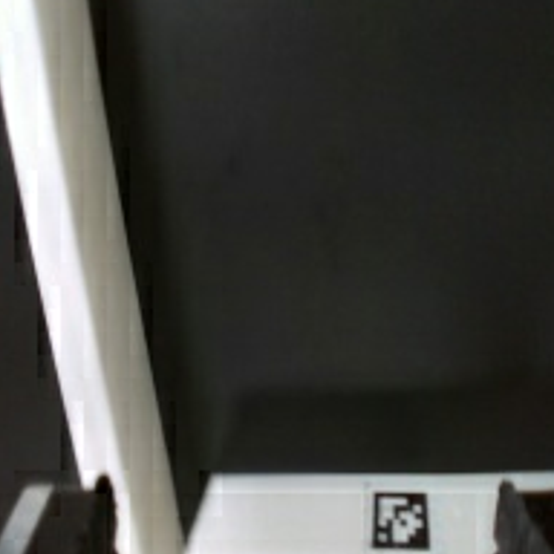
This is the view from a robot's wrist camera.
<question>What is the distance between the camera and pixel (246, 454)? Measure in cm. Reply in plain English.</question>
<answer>The depth of pixel (246, 454) is 19.9 cm.</answer>
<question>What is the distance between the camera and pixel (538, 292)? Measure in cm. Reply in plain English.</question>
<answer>The depth of pixel (538, 292) is 16.0 cm.</answer>
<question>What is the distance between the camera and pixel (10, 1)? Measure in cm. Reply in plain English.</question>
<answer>The depth of pixel (10, 1) is 15.6 cm.</answer>
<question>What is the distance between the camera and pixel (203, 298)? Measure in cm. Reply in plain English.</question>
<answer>The depth of pixel (203, 298) is 19.2 cm.</answer>
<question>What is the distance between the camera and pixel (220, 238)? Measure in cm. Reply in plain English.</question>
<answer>The depth of pixel (220, 238) is 18.5 cm.</answer>
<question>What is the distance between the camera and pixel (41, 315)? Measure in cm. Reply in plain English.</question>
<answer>The depth of pixel (41, 315) is 21.3 cm.</answer>
